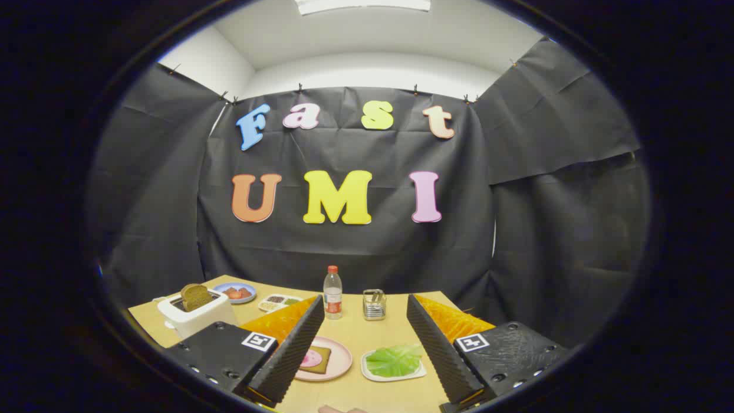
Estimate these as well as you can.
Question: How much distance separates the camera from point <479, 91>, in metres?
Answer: Roughly 1.030 metres

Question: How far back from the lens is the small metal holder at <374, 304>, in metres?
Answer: Roughly 0.571 metres

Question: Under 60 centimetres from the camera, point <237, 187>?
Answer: Nope

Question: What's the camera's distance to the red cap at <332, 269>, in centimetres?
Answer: Roughly 56.5 centimetres

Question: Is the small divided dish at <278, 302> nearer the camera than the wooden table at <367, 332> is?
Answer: Nope

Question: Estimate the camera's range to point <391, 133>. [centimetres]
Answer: Roughly 101.2 centimetres

